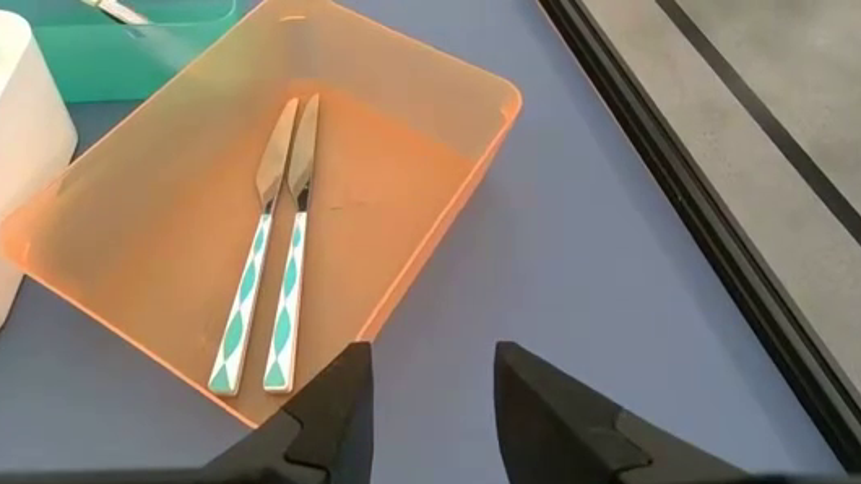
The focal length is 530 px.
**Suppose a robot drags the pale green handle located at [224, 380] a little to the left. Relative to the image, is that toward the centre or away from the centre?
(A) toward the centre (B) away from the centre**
(B)

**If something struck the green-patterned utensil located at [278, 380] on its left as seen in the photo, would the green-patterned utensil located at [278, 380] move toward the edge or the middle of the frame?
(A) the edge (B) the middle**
(B)

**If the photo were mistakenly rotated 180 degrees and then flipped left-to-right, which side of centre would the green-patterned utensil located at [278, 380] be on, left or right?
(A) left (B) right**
(A)

